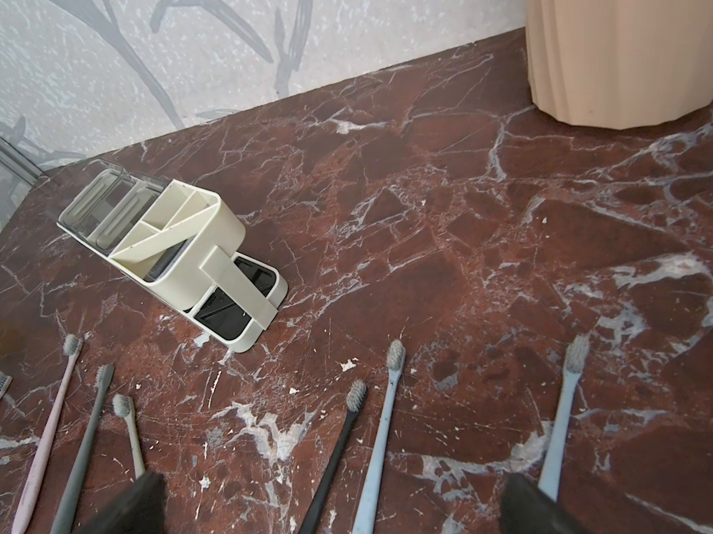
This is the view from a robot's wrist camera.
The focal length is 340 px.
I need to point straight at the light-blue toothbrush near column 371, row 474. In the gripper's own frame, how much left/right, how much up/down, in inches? 1.1 right, 4.5 down
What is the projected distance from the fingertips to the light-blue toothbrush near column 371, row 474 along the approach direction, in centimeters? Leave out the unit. 9.0
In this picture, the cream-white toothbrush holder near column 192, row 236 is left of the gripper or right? left
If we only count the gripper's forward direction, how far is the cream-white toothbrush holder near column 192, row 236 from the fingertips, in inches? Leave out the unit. 7.1
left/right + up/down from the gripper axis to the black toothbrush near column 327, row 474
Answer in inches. 0.1 left, 4.8 down
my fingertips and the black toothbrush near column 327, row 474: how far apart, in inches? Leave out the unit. 6.2
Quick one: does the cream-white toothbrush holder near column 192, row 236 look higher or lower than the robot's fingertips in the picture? higher
